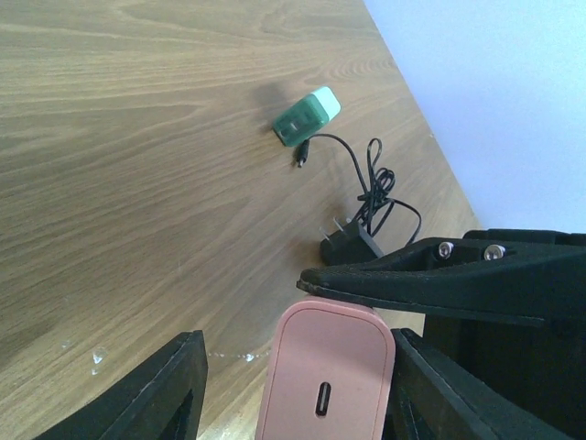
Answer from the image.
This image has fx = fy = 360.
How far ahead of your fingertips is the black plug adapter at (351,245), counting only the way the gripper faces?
About 159 mm.
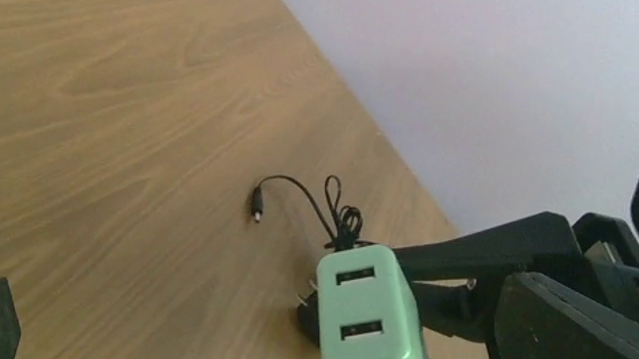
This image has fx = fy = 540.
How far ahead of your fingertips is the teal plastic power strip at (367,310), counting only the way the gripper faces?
About 46 mm.
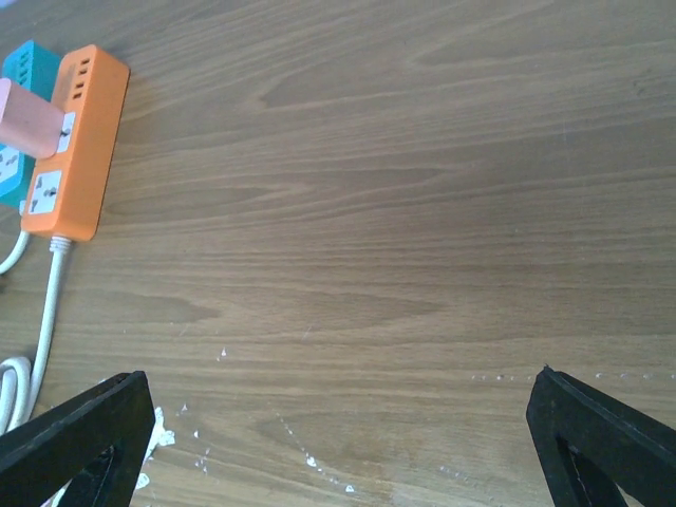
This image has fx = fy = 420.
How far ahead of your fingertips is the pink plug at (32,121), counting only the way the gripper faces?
About 248 mm.
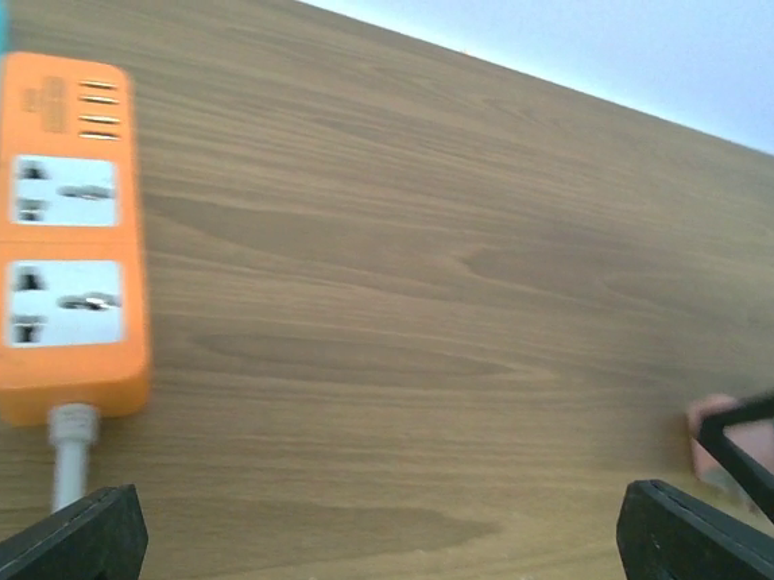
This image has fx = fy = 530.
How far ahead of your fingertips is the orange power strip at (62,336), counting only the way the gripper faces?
About 81 mm.
